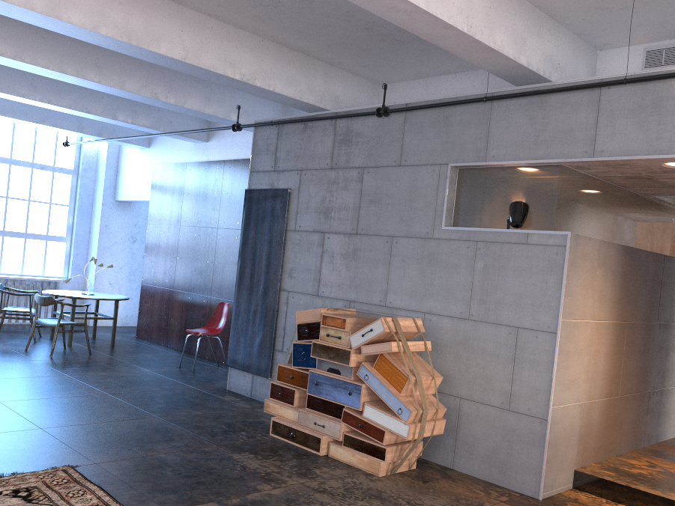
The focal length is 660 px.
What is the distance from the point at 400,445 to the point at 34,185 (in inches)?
396

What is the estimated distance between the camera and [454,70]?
24.2 feet

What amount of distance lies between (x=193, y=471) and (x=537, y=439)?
271 centimetres

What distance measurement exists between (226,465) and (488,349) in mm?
2369

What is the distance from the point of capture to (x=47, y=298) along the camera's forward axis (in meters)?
9.49

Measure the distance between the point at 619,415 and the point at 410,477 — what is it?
2167mm

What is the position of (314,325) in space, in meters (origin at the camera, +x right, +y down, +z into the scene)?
(-0.22, 0.69, 6.22)

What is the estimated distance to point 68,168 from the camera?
13243 millimetres

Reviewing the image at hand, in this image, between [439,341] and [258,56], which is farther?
[258,56]

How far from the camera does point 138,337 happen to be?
40.0ft

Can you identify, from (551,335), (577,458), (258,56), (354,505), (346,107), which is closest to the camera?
(354,505)

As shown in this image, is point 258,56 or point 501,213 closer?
point 501,213

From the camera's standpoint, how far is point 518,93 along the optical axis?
18.0ft

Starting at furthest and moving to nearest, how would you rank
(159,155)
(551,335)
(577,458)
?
(159,155) → (577,458) → (551,335)

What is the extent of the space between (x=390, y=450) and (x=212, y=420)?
2.16 meters

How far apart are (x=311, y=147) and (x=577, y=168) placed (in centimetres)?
311

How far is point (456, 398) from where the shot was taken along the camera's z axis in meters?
5.80

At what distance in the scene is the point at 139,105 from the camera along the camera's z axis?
404 inches

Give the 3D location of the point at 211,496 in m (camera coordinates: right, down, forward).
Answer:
(-0.87, 1.70, 4.61)

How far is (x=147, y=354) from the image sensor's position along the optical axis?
10434 mm

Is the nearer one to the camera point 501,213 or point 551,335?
point 551,335

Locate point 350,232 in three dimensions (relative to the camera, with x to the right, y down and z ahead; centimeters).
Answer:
(14, -21, 696)

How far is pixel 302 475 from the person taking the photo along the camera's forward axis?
5225 mm
